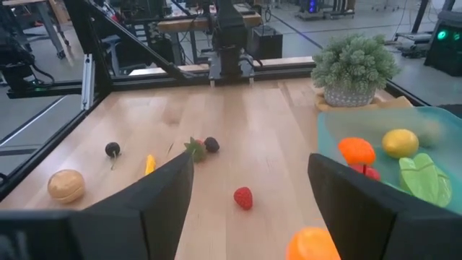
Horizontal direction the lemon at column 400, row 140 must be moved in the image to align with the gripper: left.
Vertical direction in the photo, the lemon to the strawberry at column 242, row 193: down.
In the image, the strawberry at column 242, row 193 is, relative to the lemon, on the left.
